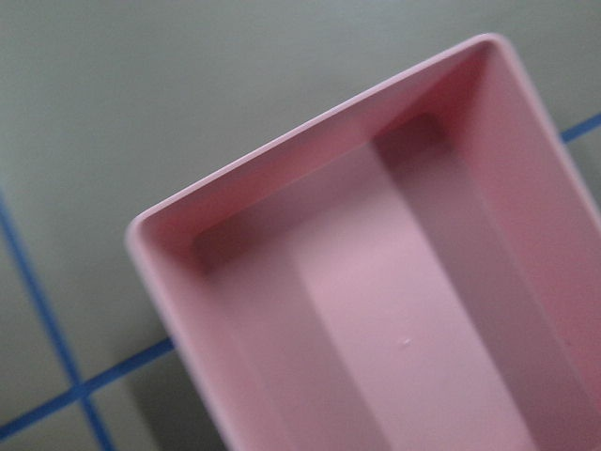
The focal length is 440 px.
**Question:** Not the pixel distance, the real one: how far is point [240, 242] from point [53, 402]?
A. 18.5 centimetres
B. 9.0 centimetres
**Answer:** A

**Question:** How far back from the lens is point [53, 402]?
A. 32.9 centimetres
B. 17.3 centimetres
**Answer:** A

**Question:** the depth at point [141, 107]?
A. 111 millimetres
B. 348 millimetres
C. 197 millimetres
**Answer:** B

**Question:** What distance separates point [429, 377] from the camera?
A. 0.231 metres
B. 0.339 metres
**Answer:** B

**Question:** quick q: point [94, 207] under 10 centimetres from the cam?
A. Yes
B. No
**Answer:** B

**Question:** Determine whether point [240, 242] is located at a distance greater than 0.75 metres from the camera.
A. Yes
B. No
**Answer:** B

